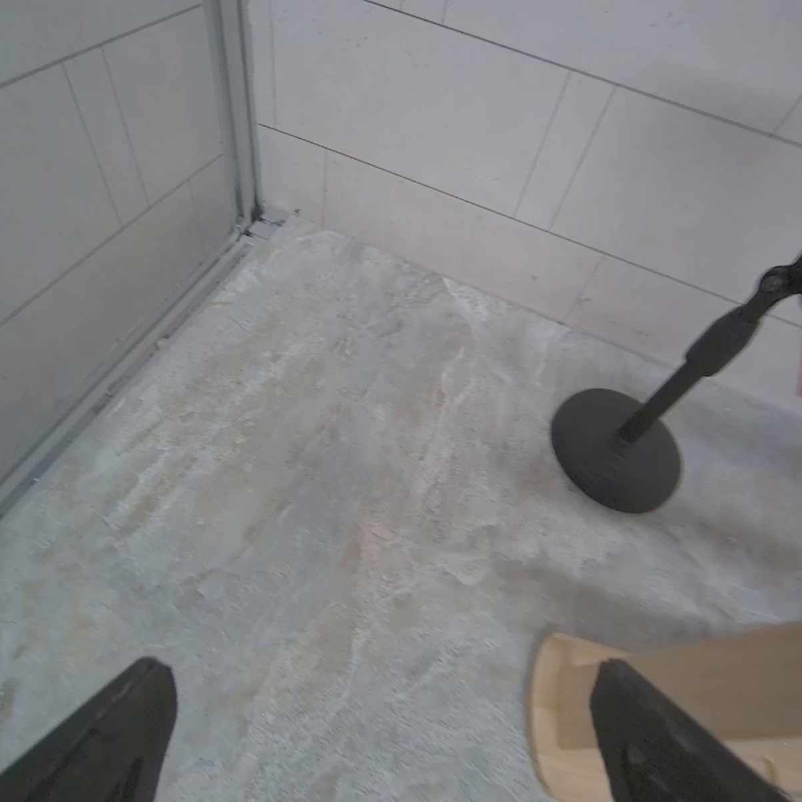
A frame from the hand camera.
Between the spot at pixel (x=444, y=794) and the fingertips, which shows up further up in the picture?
The fingertips
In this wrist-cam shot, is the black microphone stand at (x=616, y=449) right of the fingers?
Yes
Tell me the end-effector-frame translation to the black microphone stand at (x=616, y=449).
20.0 centimeters to the right; 10.5 centimeters down; 26.7 centimeters forward
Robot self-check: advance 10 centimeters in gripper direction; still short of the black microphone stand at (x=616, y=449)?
Yes
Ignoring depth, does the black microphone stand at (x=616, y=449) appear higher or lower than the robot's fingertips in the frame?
Higher
